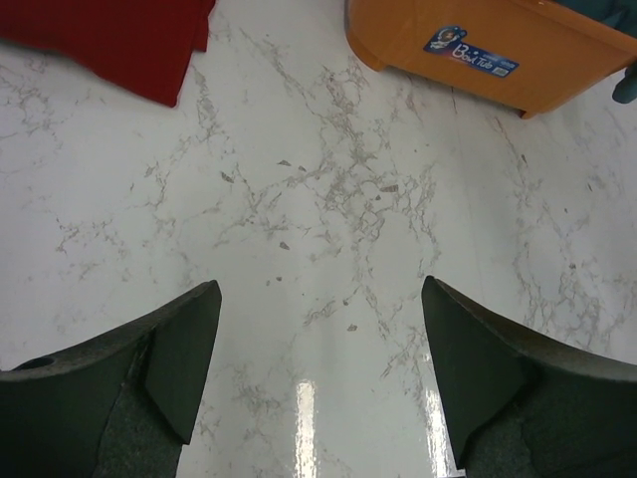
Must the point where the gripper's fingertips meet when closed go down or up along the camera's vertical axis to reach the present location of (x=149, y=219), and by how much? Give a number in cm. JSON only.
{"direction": "up", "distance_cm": 3.8}

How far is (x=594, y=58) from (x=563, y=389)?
530 mm

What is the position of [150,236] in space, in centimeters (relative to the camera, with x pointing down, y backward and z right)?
(-0.4, -34.3, -15.3)

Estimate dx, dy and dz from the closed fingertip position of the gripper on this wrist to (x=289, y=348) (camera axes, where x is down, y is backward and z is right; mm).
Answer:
(79, -206, -30)

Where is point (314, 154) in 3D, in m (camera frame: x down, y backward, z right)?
(-0.095, -0.429, -0.011)

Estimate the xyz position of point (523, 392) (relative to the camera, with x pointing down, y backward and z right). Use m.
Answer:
(0.029, -0.073, 0.038)

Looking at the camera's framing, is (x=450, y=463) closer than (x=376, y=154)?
Yes

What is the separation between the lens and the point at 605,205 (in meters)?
0.586

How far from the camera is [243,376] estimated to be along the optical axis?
334 millimetres

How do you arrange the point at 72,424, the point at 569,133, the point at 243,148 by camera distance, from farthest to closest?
the point at 569,133 > the point at 243,148 > the point at 72,424

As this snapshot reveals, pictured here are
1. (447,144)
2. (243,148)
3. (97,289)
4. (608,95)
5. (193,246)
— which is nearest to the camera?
(97,289)

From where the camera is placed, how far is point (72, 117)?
0.351m

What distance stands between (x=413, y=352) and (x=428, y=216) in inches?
6.22

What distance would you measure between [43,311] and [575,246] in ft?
2.019

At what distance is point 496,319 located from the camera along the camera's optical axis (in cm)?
10.1

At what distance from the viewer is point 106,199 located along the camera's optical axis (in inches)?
13.36

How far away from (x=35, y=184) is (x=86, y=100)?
9.4 centimetres

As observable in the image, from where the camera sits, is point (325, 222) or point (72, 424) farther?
point (325, 222)

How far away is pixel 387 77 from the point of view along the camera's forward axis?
1.663 feet

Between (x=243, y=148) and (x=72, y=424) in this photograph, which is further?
(x=243, y=148)

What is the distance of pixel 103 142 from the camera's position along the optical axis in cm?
35.3

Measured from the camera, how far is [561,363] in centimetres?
7.1

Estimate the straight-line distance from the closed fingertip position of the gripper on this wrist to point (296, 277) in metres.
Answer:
0.231

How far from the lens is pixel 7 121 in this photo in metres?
0.330

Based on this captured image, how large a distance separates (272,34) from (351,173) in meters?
0.197

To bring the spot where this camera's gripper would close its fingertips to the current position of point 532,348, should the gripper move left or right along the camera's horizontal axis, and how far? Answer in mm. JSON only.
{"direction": "right", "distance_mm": 46}

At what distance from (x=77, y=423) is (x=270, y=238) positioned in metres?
0.321
